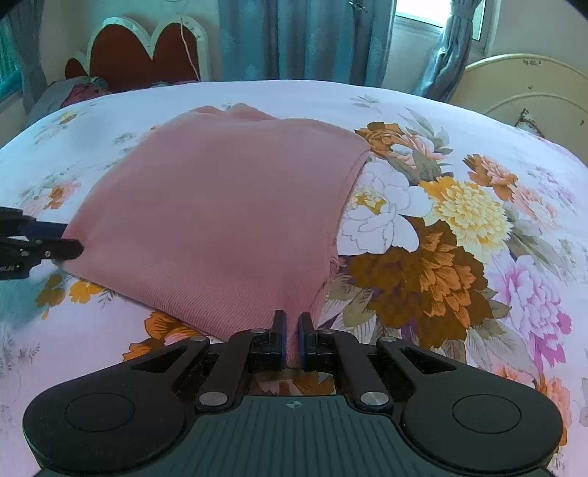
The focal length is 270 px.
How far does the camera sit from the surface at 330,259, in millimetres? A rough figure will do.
186 millimetres.
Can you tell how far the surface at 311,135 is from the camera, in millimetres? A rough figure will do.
262 millimetres.
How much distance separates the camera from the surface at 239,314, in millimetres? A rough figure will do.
147 millimetres.
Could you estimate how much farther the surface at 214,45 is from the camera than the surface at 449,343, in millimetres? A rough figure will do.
981 millimetres.
